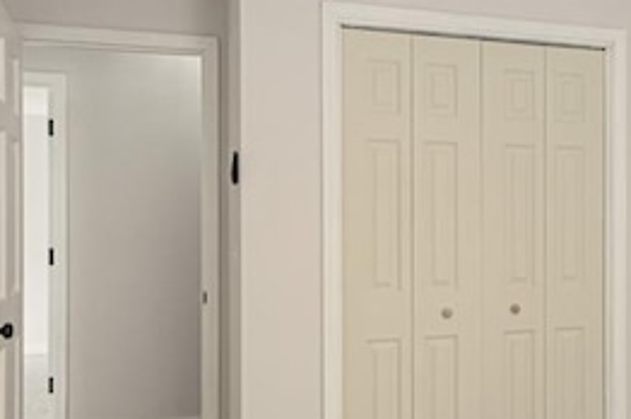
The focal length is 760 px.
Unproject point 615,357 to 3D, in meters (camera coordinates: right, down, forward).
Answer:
(1.28, 0.63, 3.04)

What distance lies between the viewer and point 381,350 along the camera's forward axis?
2894 mm

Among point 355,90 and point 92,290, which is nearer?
point 355,90

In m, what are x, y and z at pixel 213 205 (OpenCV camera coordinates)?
(-0.44, -0.01, 3.57)

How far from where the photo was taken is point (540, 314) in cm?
304

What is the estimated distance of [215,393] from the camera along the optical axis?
3.56 meters

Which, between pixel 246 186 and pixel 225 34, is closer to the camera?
pixel 246 186

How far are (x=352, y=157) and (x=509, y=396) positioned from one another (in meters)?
1.17

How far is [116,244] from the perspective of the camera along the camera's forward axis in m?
4.63

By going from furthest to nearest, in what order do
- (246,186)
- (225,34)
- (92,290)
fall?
(92,290) > (225,34) > (246,186)

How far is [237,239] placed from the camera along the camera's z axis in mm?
2861

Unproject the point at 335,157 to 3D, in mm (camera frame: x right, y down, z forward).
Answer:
(90, -187, 2818)

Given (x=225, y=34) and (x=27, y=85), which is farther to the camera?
(x=27, y=85)

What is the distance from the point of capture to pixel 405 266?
2.92 metres

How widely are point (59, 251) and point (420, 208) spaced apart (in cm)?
247

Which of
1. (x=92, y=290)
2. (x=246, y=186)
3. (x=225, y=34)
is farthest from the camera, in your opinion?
(x=92, y=290)

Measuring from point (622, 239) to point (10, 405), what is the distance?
2478 millimetres

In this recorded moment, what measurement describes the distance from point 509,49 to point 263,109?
1028mm

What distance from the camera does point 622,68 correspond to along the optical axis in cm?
306

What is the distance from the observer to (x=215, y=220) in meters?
3.57

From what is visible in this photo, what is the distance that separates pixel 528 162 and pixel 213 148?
1.43 m

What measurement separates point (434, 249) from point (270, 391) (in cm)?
82

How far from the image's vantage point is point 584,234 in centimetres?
308
